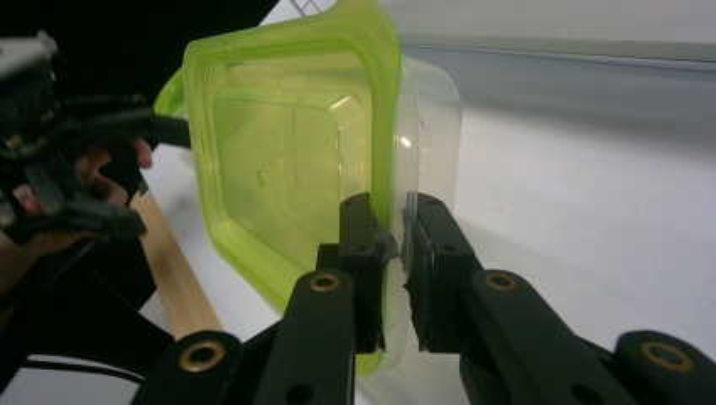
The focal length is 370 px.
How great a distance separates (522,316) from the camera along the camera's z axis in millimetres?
61

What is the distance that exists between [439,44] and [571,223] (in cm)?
16.2

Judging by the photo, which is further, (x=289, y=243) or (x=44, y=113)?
(x=44, y=113)

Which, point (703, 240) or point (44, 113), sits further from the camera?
point (44, 113)

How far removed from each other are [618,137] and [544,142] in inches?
1.21

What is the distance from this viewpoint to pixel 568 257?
0.152m

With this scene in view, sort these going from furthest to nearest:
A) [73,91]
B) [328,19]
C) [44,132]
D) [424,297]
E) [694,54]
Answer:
[73,91] > [44,132] > [694,54] > [328,19] > [424,297]

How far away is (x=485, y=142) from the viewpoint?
0.204 meters

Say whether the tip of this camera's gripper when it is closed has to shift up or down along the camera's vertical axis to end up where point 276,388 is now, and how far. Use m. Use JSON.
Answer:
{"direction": "down", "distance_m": 0.018}

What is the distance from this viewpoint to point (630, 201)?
0.149 m

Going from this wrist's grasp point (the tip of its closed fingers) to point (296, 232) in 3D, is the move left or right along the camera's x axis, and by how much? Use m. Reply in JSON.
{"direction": "left", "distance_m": 0.042}

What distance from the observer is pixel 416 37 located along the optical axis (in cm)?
27.2

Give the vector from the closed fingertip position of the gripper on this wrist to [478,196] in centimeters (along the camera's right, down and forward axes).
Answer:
(5.4, -0.9, 7.7)

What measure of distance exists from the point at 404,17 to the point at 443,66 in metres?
0.066

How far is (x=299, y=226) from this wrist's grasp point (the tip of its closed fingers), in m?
0.097

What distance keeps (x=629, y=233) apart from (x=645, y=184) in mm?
23

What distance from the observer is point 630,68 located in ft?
0.579

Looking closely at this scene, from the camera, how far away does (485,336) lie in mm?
63

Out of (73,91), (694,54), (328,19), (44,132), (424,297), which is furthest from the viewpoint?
(73,91)

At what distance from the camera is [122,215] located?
21.8 centimetres

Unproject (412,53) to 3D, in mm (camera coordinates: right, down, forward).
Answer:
(43, -115, 282)

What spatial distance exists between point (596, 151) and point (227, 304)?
0.243 m

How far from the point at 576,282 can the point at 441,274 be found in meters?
0.099

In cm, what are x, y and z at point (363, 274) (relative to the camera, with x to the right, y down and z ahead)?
(0.1, 1.5, 7.8)

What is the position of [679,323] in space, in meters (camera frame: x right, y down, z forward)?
(0.108, 0.041, 0.123)

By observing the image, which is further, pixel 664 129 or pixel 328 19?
pixel 664 129

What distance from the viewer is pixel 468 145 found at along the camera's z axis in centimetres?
20.9
